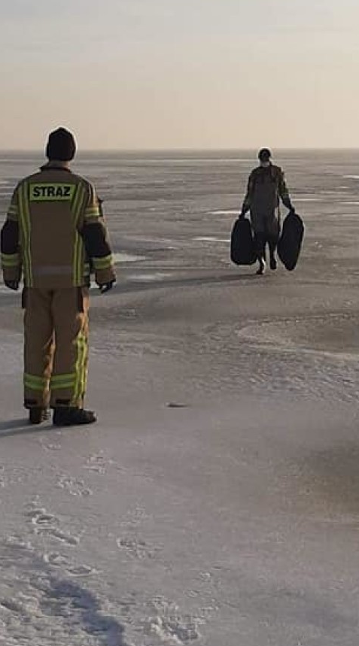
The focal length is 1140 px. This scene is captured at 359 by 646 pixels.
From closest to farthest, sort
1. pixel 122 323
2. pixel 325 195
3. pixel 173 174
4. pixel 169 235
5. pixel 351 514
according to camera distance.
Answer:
pixel 351 514
pixel 122 323
pixel 169 235
pixel 325 195
pixel 173 174

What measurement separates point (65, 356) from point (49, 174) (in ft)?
3.77

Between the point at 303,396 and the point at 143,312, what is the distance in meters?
4.04

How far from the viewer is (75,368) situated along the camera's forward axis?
279 inches

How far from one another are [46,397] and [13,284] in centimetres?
76

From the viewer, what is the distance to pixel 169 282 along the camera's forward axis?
13968 mm

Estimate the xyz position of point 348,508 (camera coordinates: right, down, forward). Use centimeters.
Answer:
(79, 87, 539)

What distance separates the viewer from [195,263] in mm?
16213

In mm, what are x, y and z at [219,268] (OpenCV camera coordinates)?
(546, -753, 15647)

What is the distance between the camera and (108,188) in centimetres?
4719

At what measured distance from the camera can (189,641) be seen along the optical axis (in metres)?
3.88

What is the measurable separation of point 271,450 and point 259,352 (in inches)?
116

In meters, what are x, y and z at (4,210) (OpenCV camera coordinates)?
(-4.58, -2.96, 29.88)

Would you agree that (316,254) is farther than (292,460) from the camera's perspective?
Yes

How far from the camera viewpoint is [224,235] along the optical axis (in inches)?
835

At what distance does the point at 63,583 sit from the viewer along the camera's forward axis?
172 inches

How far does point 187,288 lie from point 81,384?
20.8 ft

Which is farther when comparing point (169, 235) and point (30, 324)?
point (169, 235)

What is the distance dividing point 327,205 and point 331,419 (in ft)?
81.7

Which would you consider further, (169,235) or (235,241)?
(169,235)

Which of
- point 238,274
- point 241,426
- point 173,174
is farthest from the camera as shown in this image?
point 173,174

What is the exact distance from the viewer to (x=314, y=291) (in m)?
13.2

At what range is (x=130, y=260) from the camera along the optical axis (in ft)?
54.4
